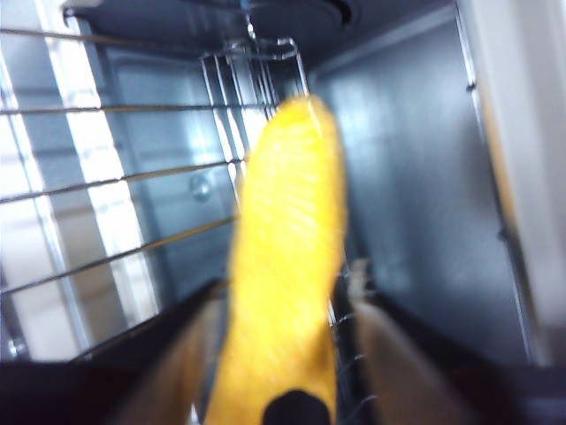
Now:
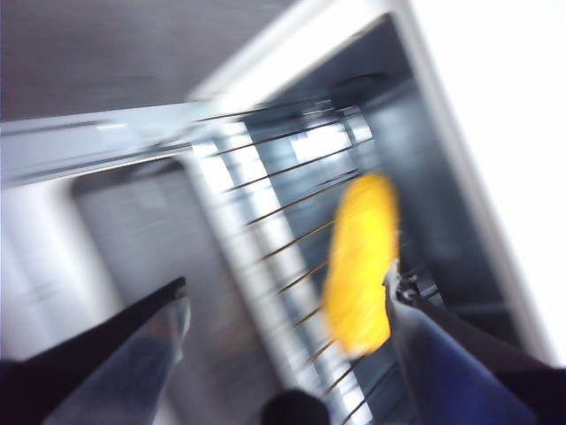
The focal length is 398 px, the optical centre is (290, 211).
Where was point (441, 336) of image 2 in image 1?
on the gripper
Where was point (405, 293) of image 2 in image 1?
on the gripper
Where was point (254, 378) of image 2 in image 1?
out of view
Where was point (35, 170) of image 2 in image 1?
out of view
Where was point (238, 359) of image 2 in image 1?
out of view
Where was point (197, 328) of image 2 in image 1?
out of view
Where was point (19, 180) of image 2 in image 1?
out of view
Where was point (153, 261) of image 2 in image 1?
out of view
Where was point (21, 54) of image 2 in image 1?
out of view
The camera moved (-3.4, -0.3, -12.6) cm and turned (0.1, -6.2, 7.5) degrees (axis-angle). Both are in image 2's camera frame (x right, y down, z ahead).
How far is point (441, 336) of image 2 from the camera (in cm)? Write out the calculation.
Same point in image 1: it moves with the camera, so can't triangulate
Estimated depth ~ 9.7 cm
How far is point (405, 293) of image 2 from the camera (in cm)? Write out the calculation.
Same point in image 1: it moves with the camera, so can't triangulate
Estimated depth ~ 11.9 cm
